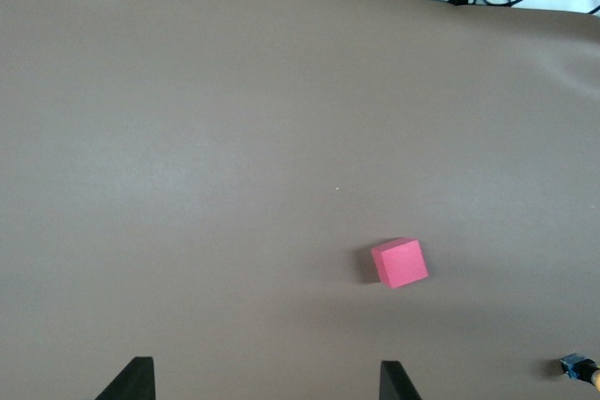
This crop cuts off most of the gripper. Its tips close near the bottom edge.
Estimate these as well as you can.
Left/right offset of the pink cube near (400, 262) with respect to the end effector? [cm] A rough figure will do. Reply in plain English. 17cm to the right, roughly.
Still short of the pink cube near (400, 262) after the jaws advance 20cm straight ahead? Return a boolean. true
